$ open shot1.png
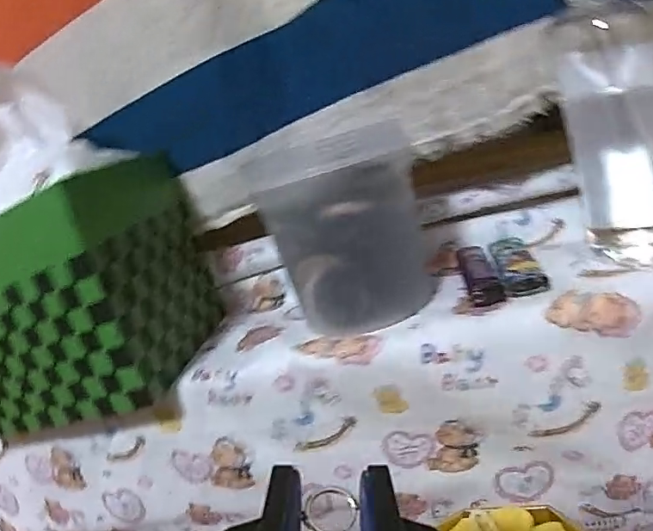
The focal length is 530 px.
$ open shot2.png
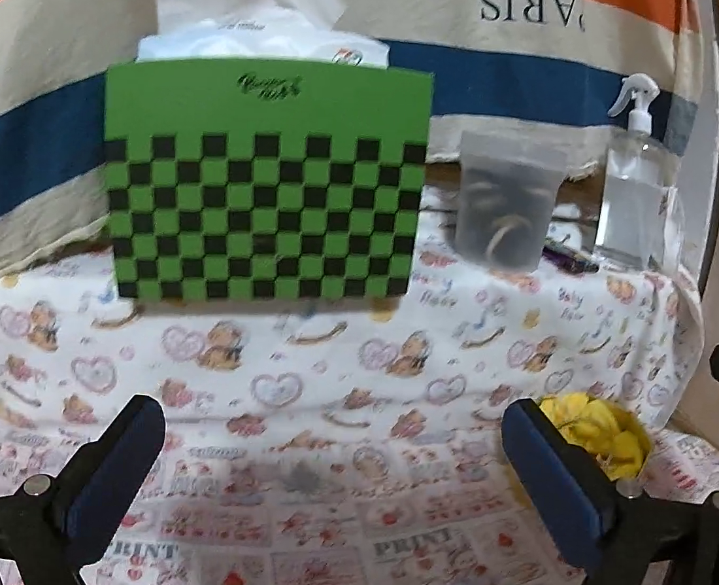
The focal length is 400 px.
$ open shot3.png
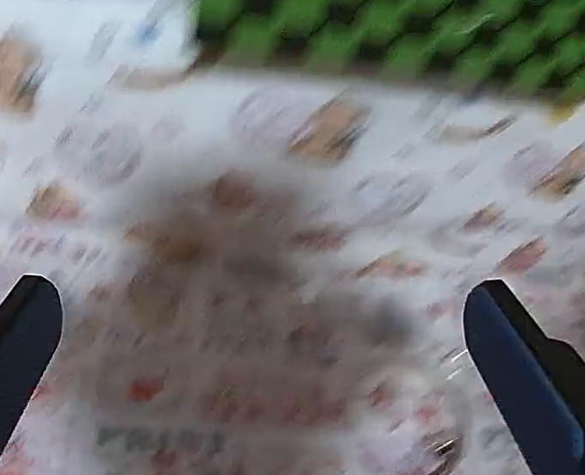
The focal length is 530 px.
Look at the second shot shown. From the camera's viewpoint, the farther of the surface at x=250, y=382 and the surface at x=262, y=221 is the surface at x=250, y=382.
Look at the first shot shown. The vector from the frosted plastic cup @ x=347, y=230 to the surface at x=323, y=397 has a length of 0.089 m.
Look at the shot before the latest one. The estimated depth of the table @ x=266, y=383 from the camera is 0.266 m.
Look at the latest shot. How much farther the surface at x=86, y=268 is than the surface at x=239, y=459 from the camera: 0.052 m.
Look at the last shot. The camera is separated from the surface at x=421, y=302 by 0.285 m.
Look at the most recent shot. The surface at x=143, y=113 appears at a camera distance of 0.198 m.
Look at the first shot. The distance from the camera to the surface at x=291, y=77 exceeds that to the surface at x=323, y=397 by 0.063 m.
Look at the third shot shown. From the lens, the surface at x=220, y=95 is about 0.195 m away.
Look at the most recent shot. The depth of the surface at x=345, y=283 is 0.286 m.
